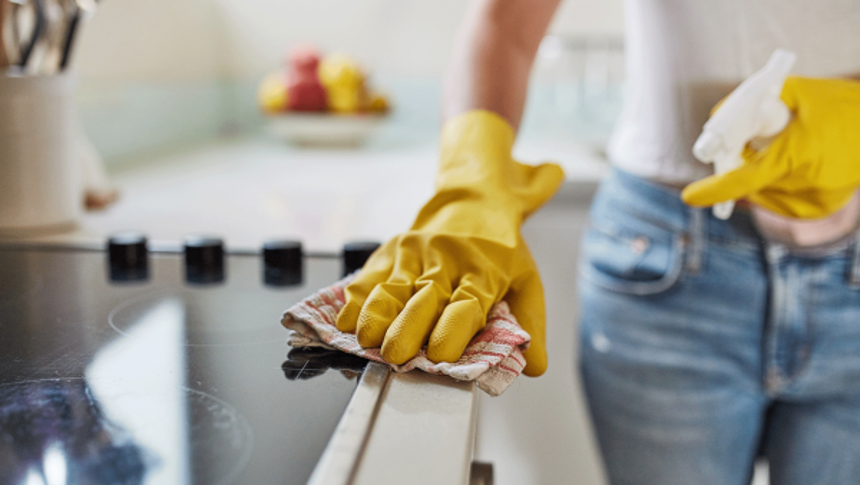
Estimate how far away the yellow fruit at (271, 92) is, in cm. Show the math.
Edges: (273, 72), (273, 113)
Real size ≈ 10.1 cm
Apparent size = 113 - 72 = 41 px
Focal length ≈ 680 px
Distance from the camera = focal length × real size / apparent size = 680 × 10.1 / 41 = 167.5 cm
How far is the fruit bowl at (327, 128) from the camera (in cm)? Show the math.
Edges: (269, 130), (377, 130)
Real size ≈ 26.5 cm
Apparent size = 377 - 269 = 108 px
Distance from the camera = focal length × real size / apparent size = 680 × 26.5 / 108 = 166.9 cm
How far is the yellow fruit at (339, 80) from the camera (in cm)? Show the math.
Edges: (341, 54), (341, 113)
Real size ≈ 14.2 cm
Apparent size = 113 - 54 = 59 px
Distance from the camera = focal length × real size / apparent size = 680 × 14.2 / 59 = 163.7 cm
